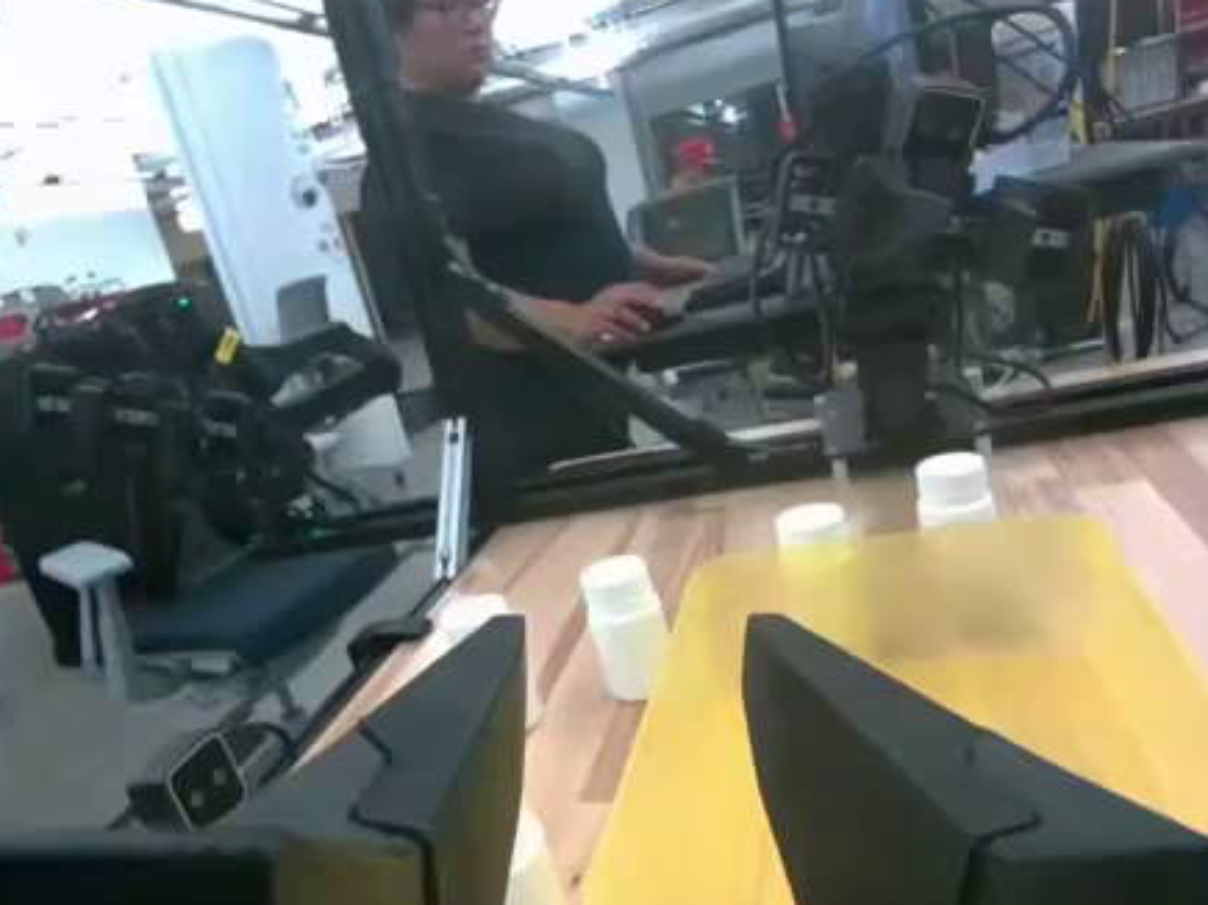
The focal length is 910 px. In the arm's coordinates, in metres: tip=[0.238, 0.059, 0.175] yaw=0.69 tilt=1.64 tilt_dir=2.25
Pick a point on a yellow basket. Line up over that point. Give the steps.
Yellow basket: pixel (995, 612)
Spot straight below the gripper: below the picture
Gap right in the picture ≈ 0.170 m
Gap up in the picture ≈ 0.305 m
Picture right, in the arm's axes = (cos(yaw), sin(yaw)) = (cos(0.69), sin(0.69)) = (0.771, 0.637)
Picture up, in the arm's axes = (-sin(yaw), cos(yaw)) = (-0.637, 0.771)
Move = gap right × picture right + gap up × picture up = 0.170 × (0.771, 0.637) + 0.305 × (-0.637, 0.771) = (-0.063, 0.343) m
Goal = tip + move = (0.238, 0.059) + (-0.063, 0.343) = (0.175, 0.402) m
Length of the move = √((-0.063)² + 0.343²) = 0.349 m
Lined up before the move (within 0.02 m)? 0.349 ≥ 0.02, so no
